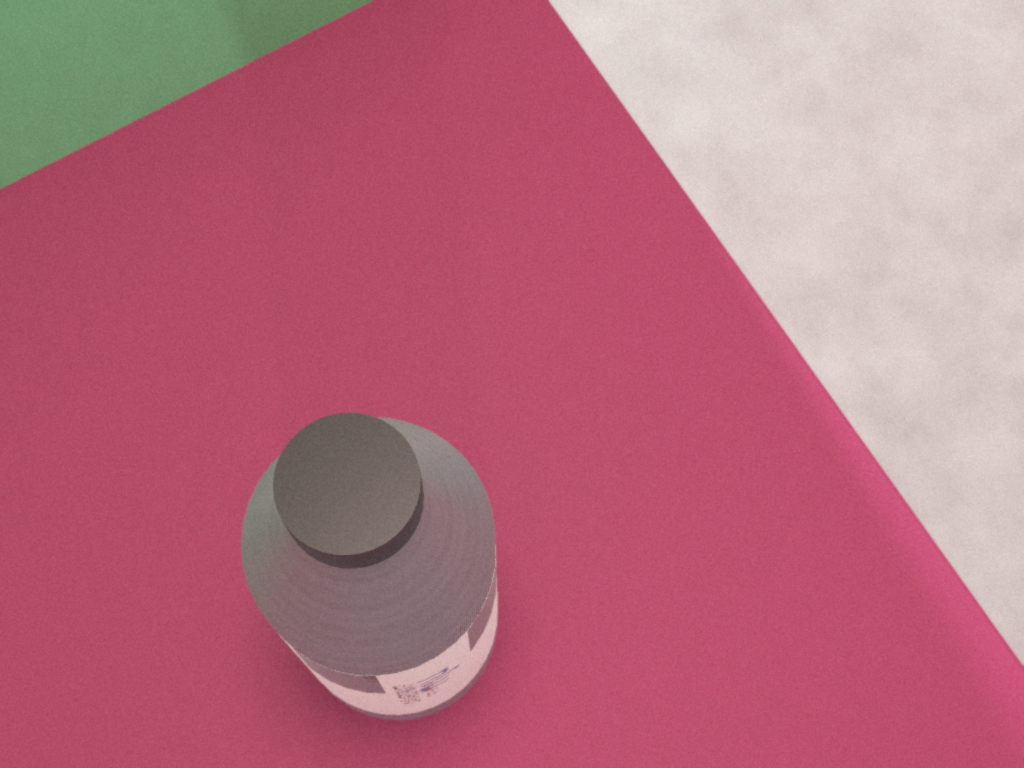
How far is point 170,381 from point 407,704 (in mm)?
140

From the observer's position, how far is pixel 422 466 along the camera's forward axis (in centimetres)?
32.2

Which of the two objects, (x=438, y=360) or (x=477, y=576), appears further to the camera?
(x=438, y=360)

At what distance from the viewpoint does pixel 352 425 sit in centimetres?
29.9

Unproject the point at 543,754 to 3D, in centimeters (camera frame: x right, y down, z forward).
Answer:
(0.9, 11.1, 43.4)

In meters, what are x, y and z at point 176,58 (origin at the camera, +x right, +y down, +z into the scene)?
(-0.113, -0.109, 0.487)

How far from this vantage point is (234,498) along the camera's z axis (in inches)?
18.09

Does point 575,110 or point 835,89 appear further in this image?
point 835,89

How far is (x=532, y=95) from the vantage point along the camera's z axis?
50.8 centimetres

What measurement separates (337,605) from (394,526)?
0.035 metres

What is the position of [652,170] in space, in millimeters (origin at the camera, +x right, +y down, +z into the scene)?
(48, -73, 498)

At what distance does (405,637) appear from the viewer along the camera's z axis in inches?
12.86

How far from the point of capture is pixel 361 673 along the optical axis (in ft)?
1.127

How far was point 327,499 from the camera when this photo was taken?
293 millimetres

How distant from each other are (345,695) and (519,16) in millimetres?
252

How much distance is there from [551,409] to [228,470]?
105 millimetres

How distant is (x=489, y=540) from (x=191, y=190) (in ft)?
0.703

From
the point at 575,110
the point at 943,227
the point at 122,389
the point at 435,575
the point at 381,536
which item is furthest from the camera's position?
the point at 943,227

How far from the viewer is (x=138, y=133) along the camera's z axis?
50.2 cm

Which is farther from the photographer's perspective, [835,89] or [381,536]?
[835,89]

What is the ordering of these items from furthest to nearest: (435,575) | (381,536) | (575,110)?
1. (575,110)
2. (435,575)
3. (381,536)

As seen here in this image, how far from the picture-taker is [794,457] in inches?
18.30

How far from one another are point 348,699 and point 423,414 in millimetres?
101
